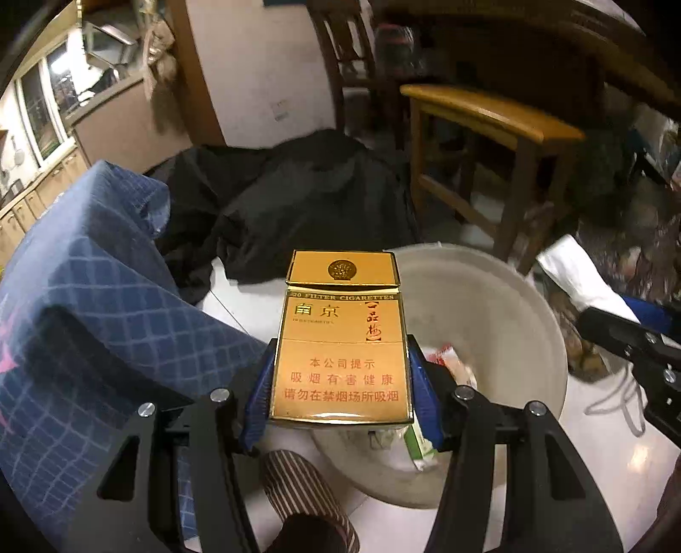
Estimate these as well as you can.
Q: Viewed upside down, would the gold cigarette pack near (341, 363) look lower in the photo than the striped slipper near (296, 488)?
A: Yes.
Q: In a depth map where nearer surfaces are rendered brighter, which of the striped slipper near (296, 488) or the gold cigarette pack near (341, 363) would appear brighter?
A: The gold cigarette pack.
